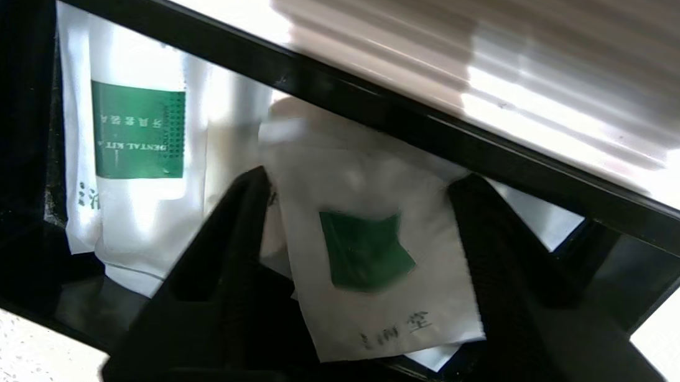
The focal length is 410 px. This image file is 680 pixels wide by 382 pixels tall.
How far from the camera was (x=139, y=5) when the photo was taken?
0.255ft

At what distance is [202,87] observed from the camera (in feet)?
0.39

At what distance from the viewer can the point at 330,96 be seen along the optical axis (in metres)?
0.08

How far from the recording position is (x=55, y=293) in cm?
14.2

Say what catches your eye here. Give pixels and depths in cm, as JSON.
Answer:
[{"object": "small squarish packet", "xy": [377, 265], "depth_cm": 13.2}, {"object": "long packet", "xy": [134, 159], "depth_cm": 11.9}]

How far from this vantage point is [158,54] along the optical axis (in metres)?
0.11

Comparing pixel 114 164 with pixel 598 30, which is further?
pixel 114 164

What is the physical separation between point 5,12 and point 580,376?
17.5 centimetres

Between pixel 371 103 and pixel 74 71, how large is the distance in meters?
0.10

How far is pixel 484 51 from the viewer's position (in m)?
0.08

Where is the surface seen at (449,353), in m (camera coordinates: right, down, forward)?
(0.045, 0.067, 0.165)

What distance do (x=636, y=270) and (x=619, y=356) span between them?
1.90 inches

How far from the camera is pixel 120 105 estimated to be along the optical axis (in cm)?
11.1

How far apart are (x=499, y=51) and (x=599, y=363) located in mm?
59

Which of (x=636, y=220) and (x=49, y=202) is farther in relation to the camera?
(x=49, y=202)

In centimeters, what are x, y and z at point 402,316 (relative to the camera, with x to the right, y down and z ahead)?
(2.1, 4.3, 13.9)

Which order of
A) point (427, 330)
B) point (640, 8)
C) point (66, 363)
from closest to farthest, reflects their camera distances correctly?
point (640, 8) < point (427, 330) < point (66, 363)

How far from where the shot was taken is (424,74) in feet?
0.26
